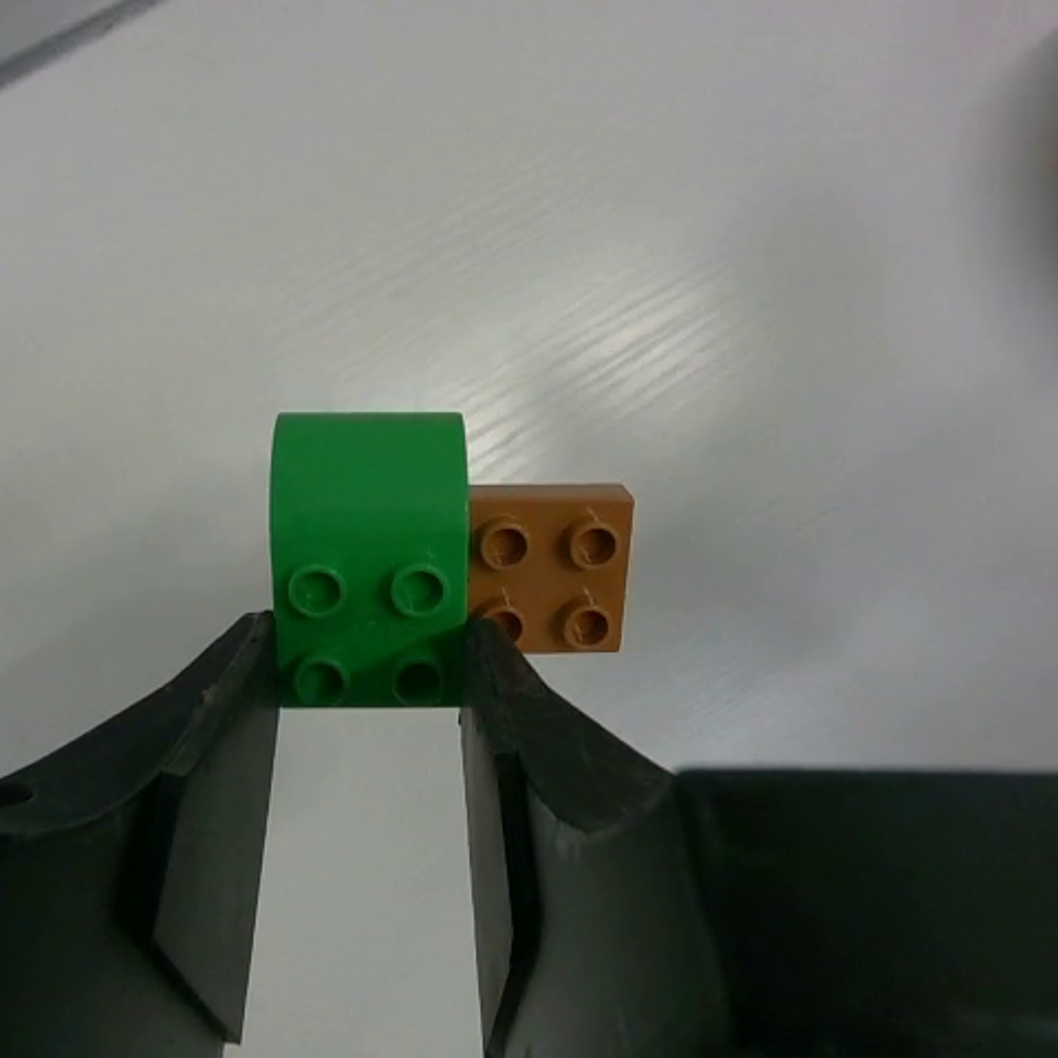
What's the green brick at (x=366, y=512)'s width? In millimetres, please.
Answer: 30mm
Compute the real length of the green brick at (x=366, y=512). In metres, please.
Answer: 0.047m
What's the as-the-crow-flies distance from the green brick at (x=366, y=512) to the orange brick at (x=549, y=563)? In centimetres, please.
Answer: 3.9cm
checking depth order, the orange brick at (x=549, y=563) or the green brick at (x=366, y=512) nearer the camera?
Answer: the green brick
